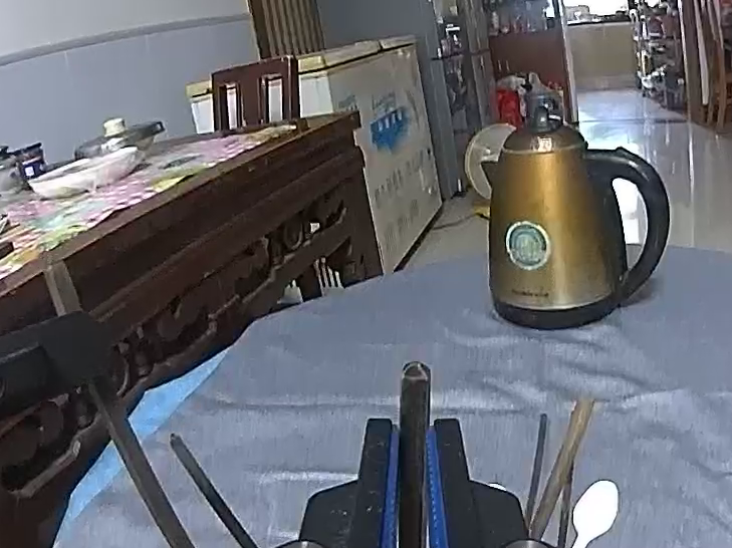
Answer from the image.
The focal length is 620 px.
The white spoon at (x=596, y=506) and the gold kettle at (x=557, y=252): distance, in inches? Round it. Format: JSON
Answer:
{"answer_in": 11}
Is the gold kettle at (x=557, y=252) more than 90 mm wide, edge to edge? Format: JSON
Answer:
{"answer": true}
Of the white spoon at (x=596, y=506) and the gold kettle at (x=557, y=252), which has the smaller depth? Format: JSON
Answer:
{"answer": "white spoon"}
